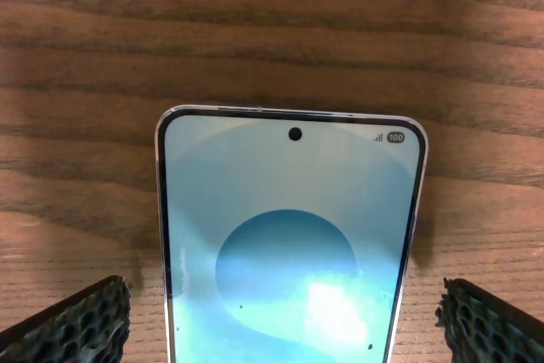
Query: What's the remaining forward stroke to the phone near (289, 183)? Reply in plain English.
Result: Something like 0.8 centimetres.
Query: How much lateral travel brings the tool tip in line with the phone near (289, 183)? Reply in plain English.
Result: Close to 0.2 centimetres to the right.
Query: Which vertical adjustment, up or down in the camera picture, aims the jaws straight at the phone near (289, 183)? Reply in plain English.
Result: Up from the camera's view.
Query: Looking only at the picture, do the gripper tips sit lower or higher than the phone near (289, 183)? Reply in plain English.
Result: The gripper tips are lower in the picture.
